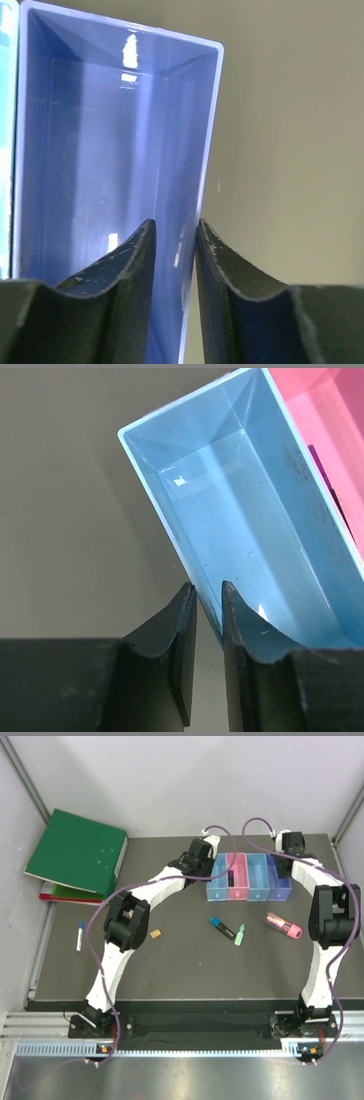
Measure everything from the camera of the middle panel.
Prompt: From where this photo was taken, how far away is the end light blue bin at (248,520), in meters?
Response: 0.197

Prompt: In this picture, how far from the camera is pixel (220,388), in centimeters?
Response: 13.8

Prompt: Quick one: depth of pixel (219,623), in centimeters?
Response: 13.8

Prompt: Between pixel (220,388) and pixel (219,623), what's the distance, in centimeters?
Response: 11.1

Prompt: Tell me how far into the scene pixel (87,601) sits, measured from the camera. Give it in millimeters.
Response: 207

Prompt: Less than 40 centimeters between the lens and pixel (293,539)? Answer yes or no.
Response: yes

